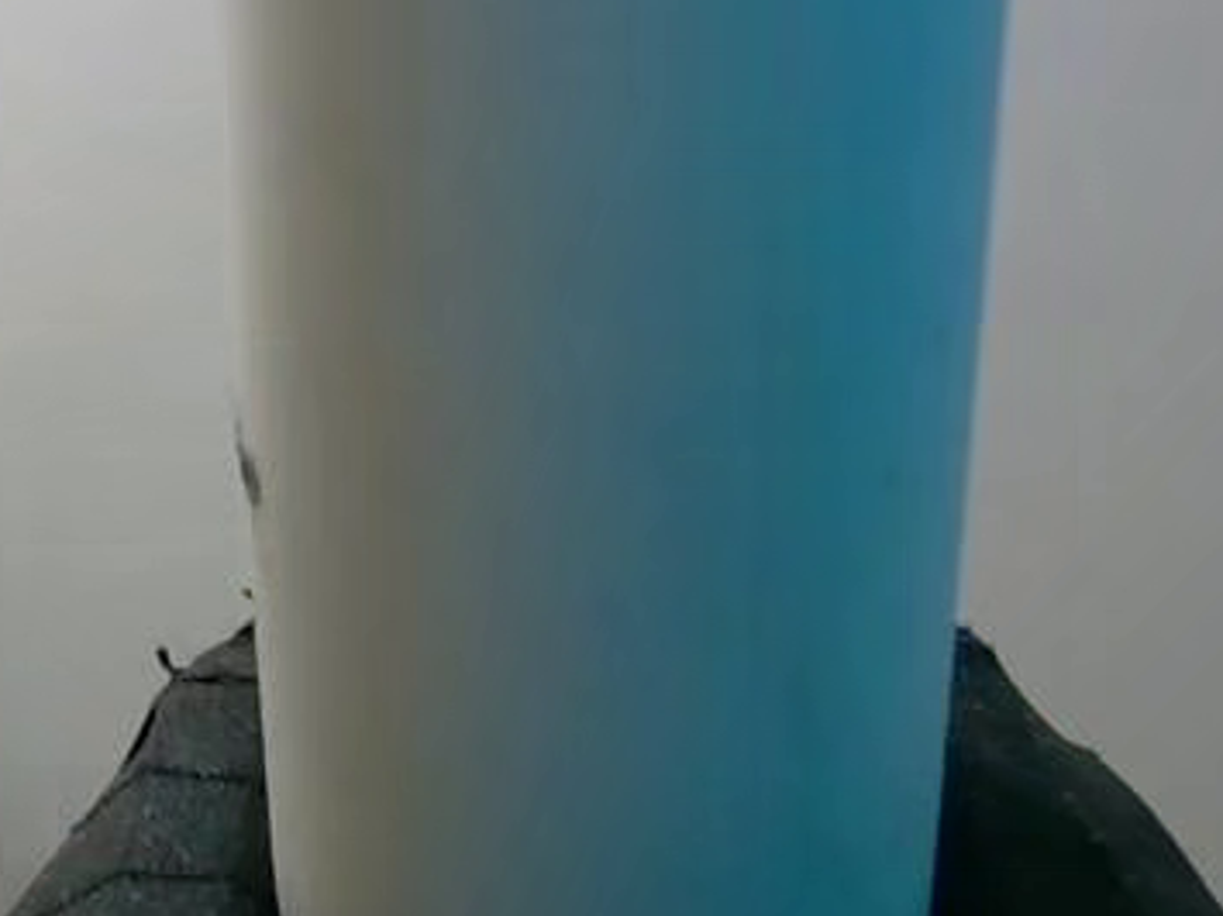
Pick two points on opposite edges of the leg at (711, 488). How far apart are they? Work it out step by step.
True span: about 3.1 cm
Edges: (249, 488), (962, 488)
Apparent span = 962 - 249 = 713 px
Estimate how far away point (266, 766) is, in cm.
6.7
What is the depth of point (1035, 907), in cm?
6.2
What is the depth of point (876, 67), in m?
0.056
